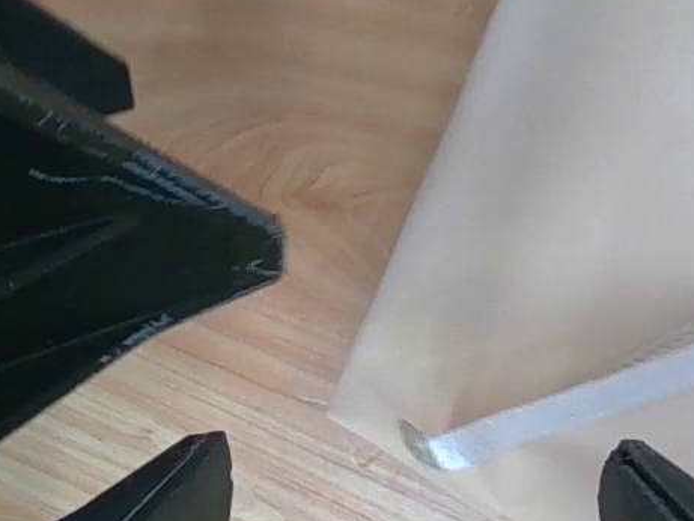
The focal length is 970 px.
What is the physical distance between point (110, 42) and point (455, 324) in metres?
0.14

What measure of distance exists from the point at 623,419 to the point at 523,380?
28mm

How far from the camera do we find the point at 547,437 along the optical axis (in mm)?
244

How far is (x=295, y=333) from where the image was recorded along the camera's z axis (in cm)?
27.5

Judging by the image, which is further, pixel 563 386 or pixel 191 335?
pixel 191 335

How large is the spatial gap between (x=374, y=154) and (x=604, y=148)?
0.06m

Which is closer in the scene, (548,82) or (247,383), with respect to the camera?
(548,82)

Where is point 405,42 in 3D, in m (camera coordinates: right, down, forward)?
(0.016, -0.057, 0.264)

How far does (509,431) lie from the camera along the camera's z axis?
0.814 ft

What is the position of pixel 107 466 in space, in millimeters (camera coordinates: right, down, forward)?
(-74, 64, 302)

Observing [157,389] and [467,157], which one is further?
[157,389]

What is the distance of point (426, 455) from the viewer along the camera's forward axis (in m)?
0.26

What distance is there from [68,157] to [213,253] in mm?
32

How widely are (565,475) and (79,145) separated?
0.15m

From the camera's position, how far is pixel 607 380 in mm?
238

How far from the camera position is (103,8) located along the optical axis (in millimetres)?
305

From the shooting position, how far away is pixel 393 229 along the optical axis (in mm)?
263

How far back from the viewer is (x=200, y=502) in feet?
0.43

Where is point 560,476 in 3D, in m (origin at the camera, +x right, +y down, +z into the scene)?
(0.055, 0.055, 0.242)

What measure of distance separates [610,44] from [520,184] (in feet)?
0.13

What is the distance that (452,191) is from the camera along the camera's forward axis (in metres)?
0.26
